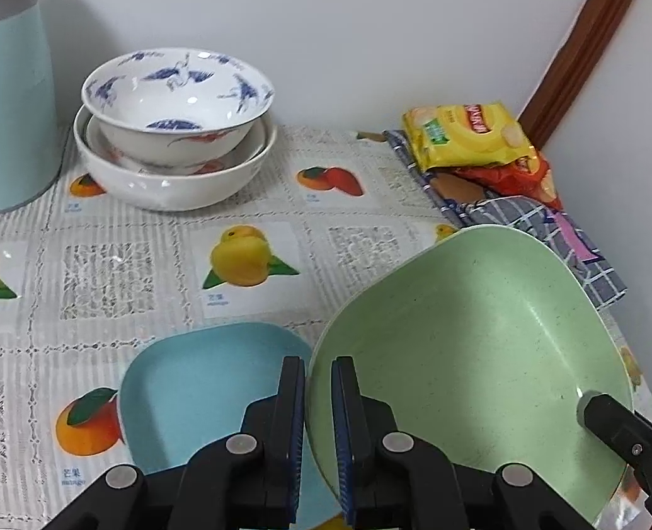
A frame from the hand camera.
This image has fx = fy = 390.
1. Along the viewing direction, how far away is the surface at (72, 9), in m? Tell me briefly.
The distance from the camera to the surface at (72, 9) is 0.270 m.
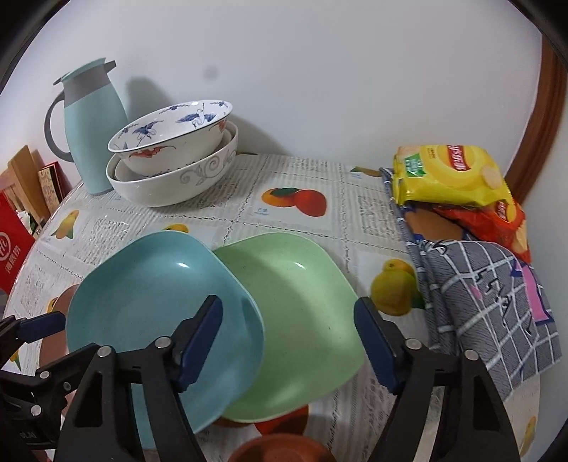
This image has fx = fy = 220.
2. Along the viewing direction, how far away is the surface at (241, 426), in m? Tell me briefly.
The distance from the camera to the surface at (241, 426) is 0.117 m.
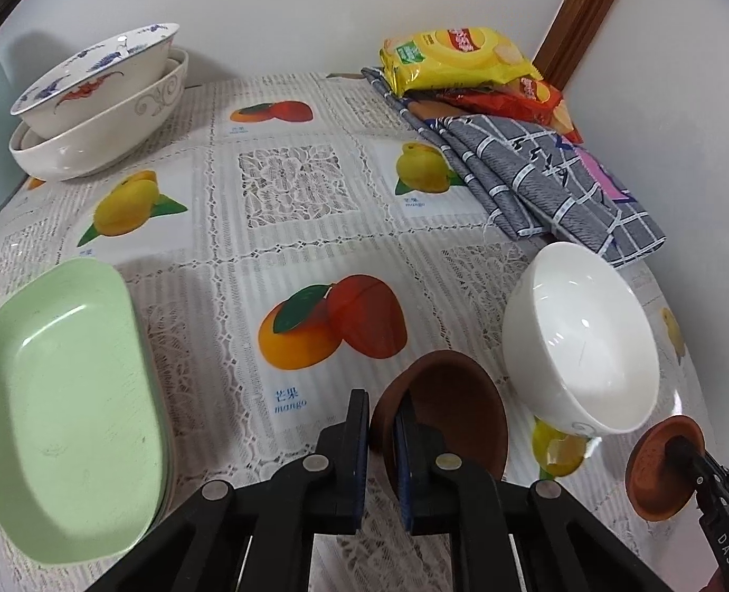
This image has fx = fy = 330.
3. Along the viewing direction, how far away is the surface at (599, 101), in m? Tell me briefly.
The distance from the camera to the surface at (599, 101) is 0.383 m.
